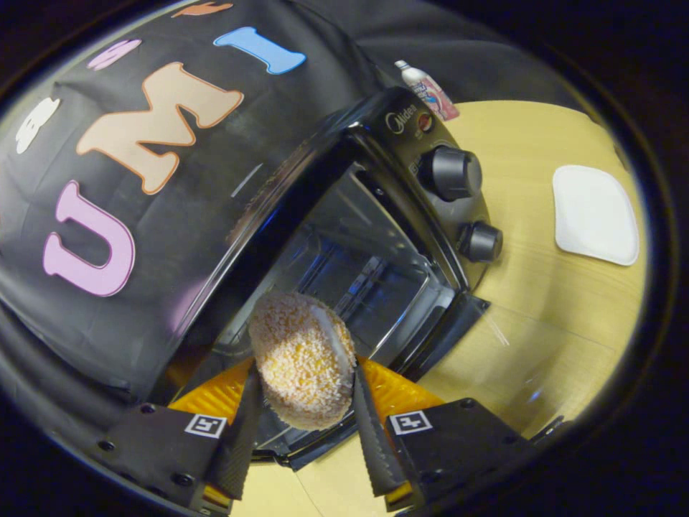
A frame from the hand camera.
The surface at [204, 340] — depth? Round it. About 8 cm.
Is the surface at [362, 243] nearer the camera than the surface at [340, 395] is? Reply YES or NO. NO.
How far does the surface at [398, 345] lie from the point of view of this shot? Round it. About 18 cm.
dist the surface at [204, 340] to the surface at [398, 345]? Round it. About 15 cm.
Distance between the surface at [362, 243] and the surface at [493, 171] please
Round it. About 24 cm.
I want to know how far the surface at [450, 230] is from the camera. Round it. About 13 cm.
